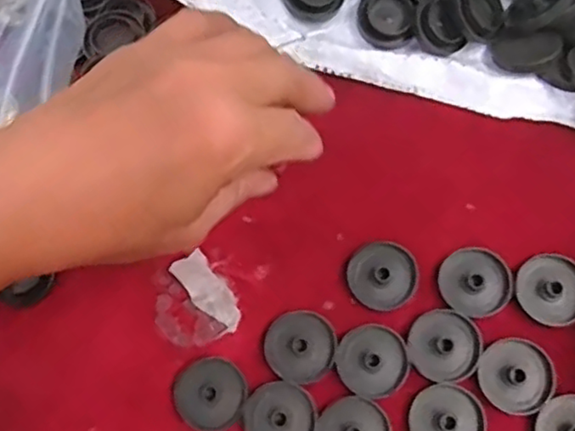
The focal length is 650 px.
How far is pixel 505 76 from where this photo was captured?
33.2 cm

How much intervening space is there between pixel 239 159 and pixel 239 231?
105 mm

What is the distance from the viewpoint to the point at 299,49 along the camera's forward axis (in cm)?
34.3

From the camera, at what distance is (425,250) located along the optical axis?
1.040 feet

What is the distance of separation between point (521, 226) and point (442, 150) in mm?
55

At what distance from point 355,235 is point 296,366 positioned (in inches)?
2.79

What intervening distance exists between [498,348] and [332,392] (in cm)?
7.8

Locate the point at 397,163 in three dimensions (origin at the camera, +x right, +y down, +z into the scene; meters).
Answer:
(0.056, -0.027, 0.334)

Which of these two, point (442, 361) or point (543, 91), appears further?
point (543, 91)

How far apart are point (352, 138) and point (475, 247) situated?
0.271 ft

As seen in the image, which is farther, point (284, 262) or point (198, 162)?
point (284, 262)

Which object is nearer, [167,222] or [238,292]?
[167,222]

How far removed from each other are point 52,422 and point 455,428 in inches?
7.28

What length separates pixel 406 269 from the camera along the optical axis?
0.312 metres

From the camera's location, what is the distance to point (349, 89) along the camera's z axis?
1.122ft

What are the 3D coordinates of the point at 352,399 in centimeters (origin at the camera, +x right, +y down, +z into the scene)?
(2.9, 8.3, 29.6)

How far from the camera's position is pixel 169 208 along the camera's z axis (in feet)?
0.739

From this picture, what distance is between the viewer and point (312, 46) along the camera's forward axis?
343 mm

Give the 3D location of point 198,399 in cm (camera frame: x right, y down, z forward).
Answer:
(-4.1, 8.5, 30.1)

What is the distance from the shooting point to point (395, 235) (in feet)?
1.055

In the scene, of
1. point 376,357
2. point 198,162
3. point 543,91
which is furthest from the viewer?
point 543,91

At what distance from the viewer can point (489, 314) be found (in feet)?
0.994

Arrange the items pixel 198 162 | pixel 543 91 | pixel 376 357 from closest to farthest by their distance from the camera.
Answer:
pixel 198 162
pixel 376 357
pixel 543 91
